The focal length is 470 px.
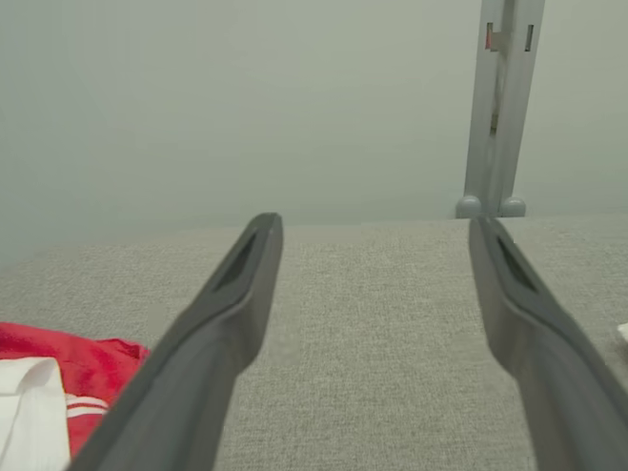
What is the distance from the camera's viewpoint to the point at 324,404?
250mm

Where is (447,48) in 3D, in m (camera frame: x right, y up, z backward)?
(0.180, 0.253, -0.601)

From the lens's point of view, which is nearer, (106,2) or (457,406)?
(457,406)

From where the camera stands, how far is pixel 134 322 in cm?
32.3

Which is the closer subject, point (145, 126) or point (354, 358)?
point (354, 358)

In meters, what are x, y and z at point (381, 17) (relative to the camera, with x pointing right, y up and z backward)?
(0.088, 0.285, -0.587)

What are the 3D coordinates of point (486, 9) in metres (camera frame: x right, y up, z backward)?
(0.225, 0.296, -0.572)

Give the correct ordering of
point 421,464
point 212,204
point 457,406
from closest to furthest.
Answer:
point 421,464 → point 457,406 → point 212,204

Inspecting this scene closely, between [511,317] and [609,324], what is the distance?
250 millimetres

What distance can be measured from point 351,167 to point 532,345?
0.637 metres

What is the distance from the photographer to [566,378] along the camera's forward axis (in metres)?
0.066

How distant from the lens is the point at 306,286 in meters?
0.338

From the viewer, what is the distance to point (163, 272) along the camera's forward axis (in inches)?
14.80

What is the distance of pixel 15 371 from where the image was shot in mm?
240

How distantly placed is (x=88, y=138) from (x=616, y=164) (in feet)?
2.569

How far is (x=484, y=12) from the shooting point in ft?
1.885

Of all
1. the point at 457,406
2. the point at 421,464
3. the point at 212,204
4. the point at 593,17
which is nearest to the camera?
the point at 421,464

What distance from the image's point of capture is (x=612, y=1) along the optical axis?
0.548 meters

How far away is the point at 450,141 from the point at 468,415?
507mm

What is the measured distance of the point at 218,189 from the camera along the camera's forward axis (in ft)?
2.387

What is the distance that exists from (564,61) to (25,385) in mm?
671

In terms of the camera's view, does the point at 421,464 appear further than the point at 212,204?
No

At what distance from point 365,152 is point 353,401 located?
1.596ft
